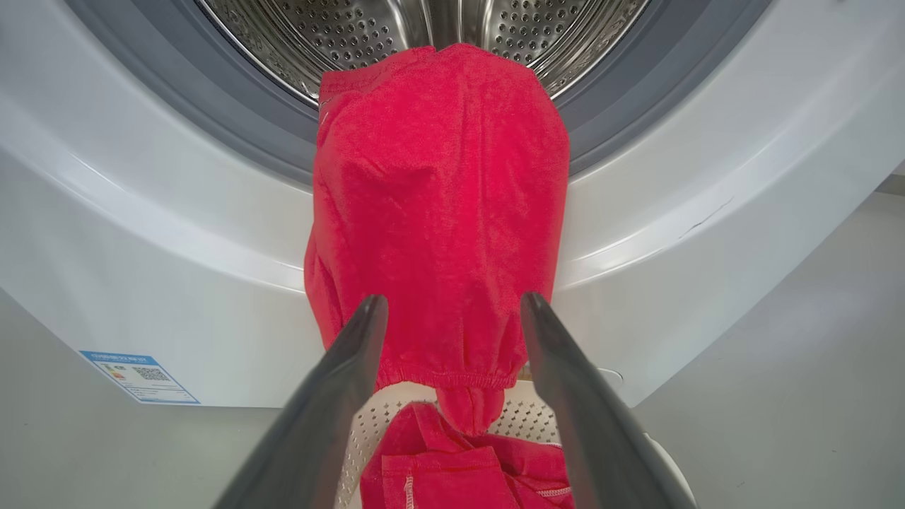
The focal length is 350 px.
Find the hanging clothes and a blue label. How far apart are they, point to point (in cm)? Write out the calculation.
Hanging clothes: pixel (438, 198), depth ≈ 17.7 cm
Blue label: pixel (138, 375), depth ≈ 34.9 cm
Gap in the image plane ≈ 36.4 cm
Depth gap = 34.9 - 17.7 = 17.2 cm
Straight-line distance = √(gap in the image plane² + depth gap²) = √(36.4² + 17.2²) = 40.3 cm
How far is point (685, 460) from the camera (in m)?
0.407
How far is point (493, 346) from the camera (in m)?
0.221
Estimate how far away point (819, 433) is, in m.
0.446
